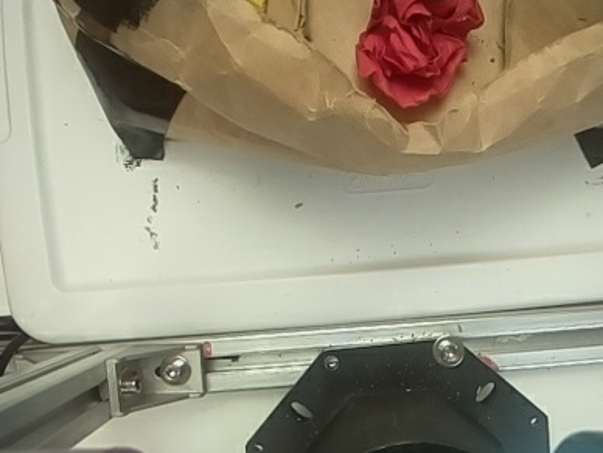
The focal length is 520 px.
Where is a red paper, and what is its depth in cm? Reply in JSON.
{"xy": [418, 35], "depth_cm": 23.7}
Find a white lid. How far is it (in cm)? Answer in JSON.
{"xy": [376, 240], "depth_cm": 26.6}
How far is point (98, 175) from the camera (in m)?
0.263
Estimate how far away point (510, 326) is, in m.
0.267
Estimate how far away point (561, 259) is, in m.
0.267
